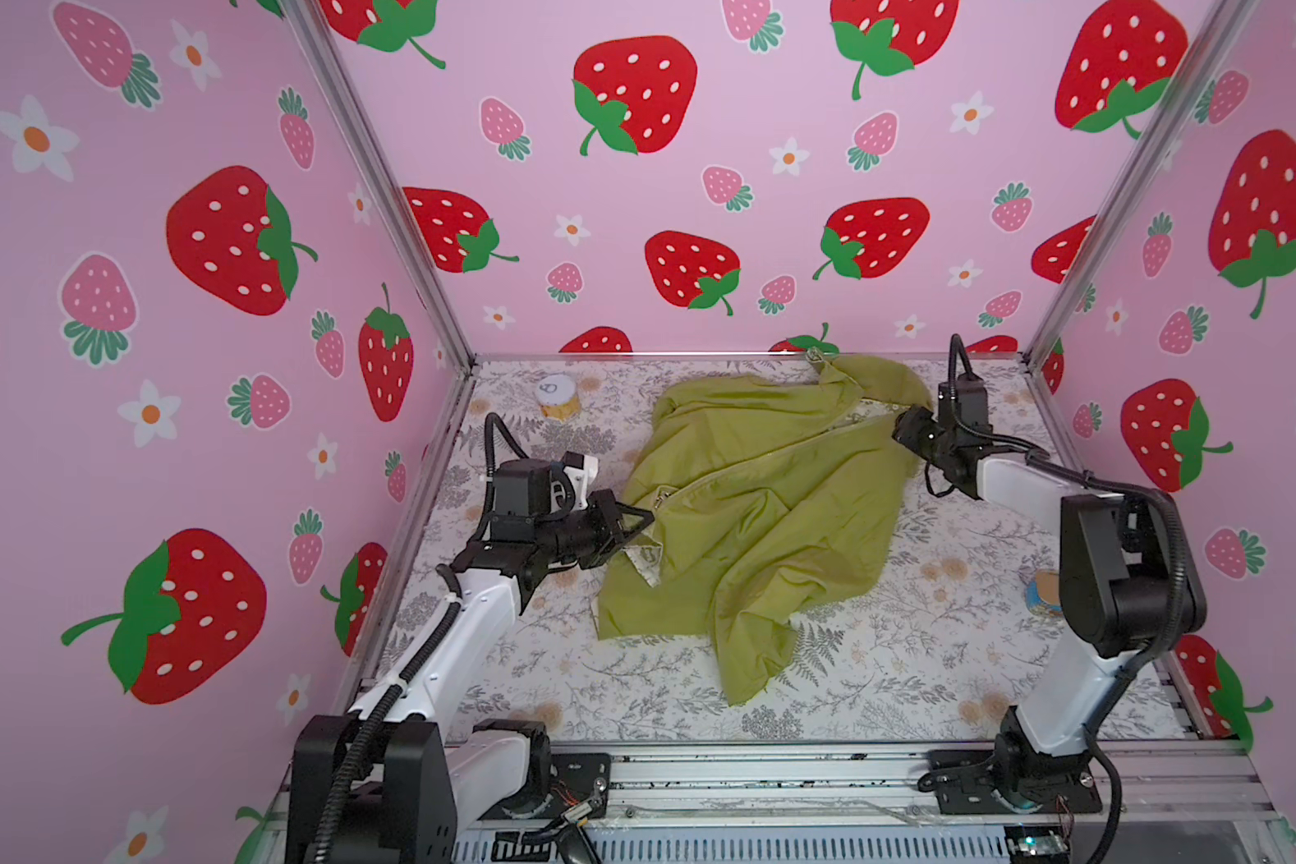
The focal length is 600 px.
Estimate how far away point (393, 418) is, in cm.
101.9
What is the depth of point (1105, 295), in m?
1.068
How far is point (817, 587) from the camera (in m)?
0.848
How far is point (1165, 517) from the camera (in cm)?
46.4
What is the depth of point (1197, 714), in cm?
86.0
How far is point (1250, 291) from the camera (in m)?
0.765
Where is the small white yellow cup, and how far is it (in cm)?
(557, 397), 110.8 cm
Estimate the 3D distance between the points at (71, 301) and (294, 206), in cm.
30.8
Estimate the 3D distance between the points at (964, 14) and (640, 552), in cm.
88.2
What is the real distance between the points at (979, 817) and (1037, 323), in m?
0.890
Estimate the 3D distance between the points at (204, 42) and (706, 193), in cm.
64.6
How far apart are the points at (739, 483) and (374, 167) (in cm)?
75.2
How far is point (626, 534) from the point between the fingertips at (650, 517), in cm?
6.5
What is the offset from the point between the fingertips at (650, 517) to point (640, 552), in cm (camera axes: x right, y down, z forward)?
-2.5, 6.9, 8.9
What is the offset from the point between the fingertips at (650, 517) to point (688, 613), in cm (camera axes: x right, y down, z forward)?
5.1, 15.0, 5.2
